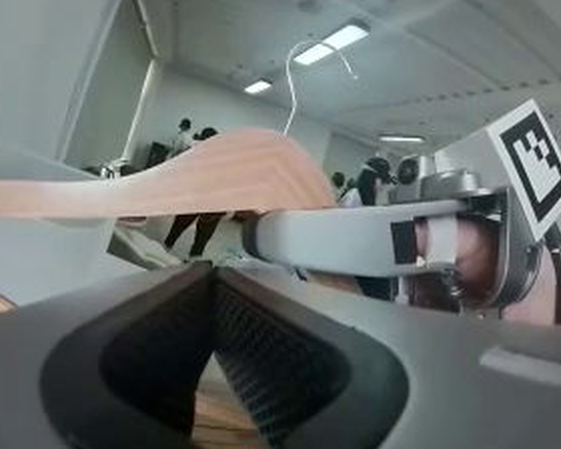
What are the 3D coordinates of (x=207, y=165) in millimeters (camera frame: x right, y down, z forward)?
(-37, -29, 151)

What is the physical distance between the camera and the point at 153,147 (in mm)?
4946

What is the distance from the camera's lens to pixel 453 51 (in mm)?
2570

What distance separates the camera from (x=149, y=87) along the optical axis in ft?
14.930

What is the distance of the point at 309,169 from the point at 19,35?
1190 millimetres

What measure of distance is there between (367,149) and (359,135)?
1.074ft

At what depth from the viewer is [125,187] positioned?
136 mm

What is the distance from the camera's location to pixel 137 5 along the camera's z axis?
2312mm

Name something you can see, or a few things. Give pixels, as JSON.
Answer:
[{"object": "hanger", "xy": [101, 195]}]

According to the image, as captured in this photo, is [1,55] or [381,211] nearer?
[381,211]

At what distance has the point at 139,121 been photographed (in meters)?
4.749

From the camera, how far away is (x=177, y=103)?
487.0 centimetres

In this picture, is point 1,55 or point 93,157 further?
point 93,157

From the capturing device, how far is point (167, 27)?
3341mm

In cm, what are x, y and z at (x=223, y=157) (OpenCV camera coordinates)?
(-2.9, -3.4, 15.4)

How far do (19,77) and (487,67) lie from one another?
151.53 inches

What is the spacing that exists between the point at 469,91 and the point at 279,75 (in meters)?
2.727

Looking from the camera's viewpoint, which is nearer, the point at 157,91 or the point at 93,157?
the point at 93,157
